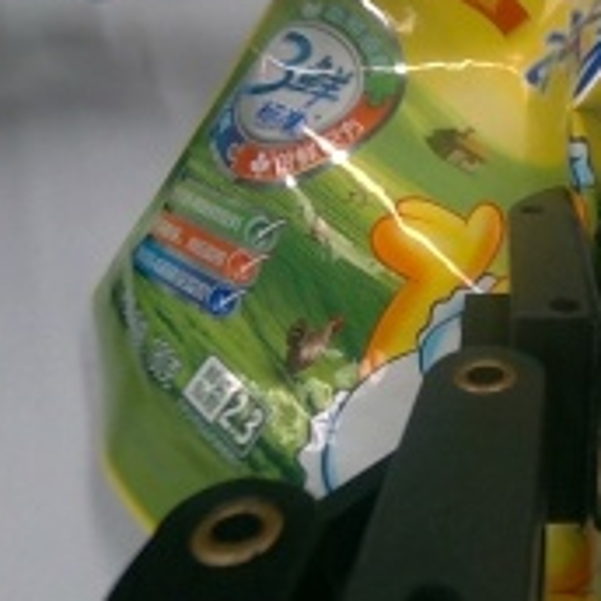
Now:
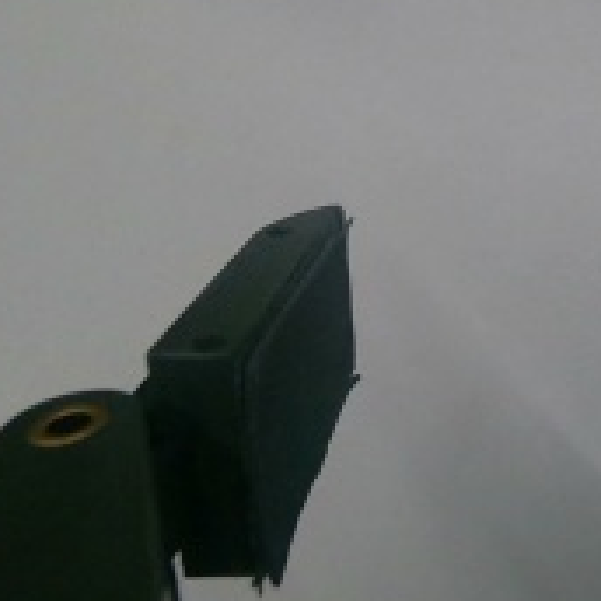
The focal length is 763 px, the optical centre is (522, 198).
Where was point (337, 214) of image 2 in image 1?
on the gripper
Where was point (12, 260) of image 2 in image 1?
[55, 497]
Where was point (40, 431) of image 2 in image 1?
on the gripper
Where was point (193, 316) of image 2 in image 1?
on the gripper
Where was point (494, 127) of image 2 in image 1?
out of view
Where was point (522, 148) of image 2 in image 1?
out of view
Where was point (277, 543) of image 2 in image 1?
on the gripper
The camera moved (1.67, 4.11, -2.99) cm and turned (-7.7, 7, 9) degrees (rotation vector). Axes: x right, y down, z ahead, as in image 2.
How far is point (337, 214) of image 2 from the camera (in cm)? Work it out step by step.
Match in image 1: it moves with the camera, so can't triangulate
Depth by eye ~ 9.5 cm
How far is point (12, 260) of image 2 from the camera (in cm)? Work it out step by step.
Match in image 1: (55, 497)
Lens distortion: too large to triangulate
Depth by eye ~ 17.7 cm
